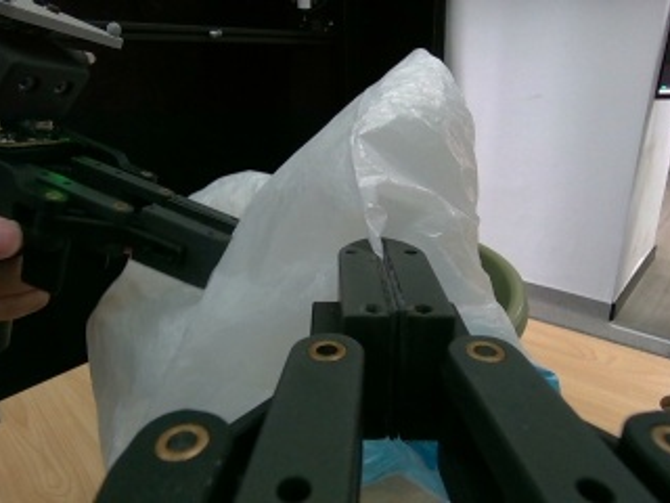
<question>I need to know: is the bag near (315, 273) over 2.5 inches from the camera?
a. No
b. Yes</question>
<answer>b</answer>
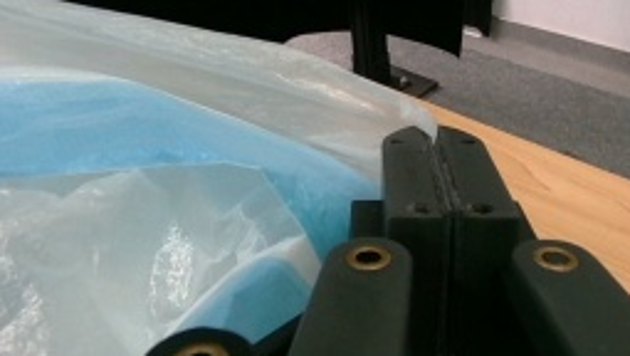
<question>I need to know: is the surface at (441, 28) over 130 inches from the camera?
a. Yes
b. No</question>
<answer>b</answer>
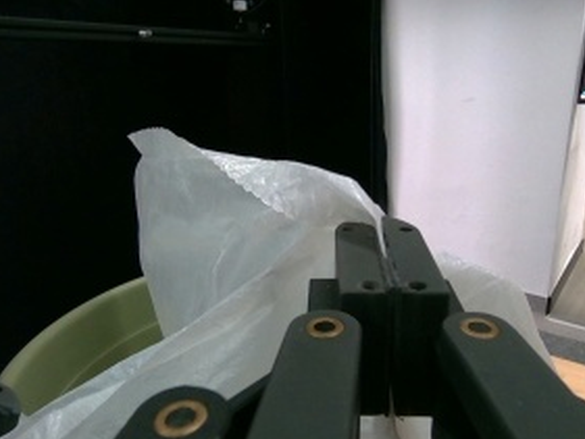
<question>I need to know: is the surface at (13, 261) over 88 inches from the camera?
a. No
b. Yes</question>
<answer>a</answer>
